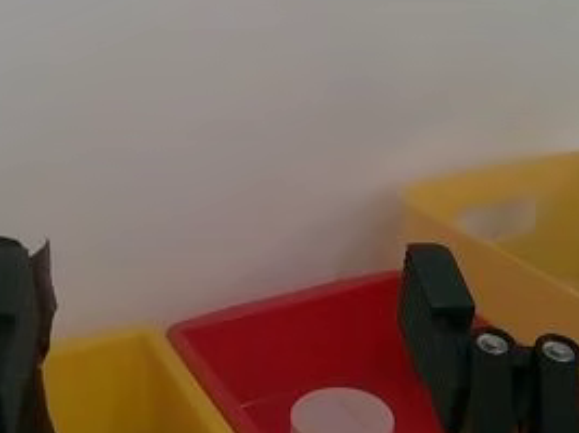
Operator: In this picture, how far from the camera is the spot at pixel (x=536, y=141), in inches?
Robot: roughly 27.5 in
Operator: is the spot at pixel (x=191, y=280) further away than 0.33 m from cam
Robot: yes
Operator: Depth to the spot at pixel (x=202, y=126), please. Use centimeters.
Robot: roughly 54.4 cm
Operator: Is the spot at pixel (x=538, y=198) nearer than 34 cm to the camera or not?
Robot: no
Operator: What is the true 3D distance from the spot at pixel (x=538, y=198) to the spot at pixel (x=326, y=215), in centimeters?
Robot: roughly 18.2 cm
